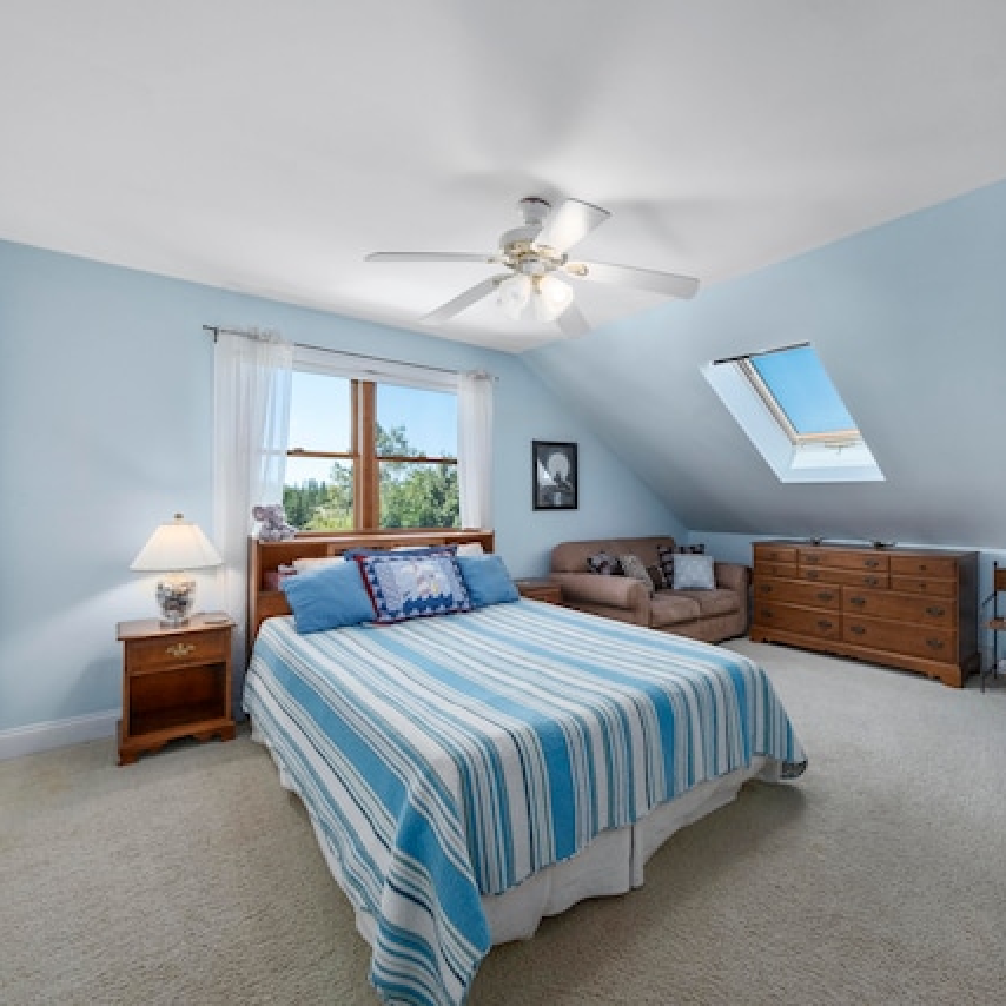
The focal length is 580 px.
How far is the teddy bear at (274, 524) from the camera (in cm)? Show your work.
Edges: (254, 531), (297, 531)
Physical size ≈ 25.5 cm
Size in the image = 297 - 254 = 43 px
Depth = focal length · physical size / size in the image = 580 · 25.5 / 43 = 344.0 cm
